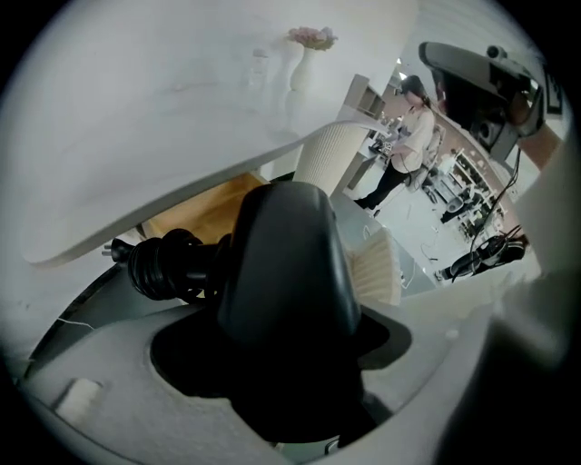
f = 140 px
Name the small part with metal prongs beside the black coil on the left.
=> An electrical plug
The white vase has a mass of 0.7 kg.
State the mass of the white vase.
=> 0.7 kg
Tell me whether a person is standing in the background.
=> Yes, a person is standing in the background.
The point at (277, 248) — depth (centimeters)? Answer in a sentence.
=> The point at (277, 248) has a depth from the camera of 9.5 cm.
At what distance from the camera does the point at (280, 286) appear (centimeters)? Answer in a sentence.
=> The depth of the point at (280, 286) is 8.6 cm.
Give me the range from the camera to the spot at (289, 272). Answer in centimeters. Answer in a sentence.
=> In this image, the depth of the spot at (289, 272) is roughly 8.9 cm.
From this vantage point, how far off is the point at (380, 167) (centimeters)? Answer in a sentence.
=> The distance between the lens and the point at (380, 167) is 274.9 cm.
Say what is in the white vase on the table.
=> Pinkish flowers
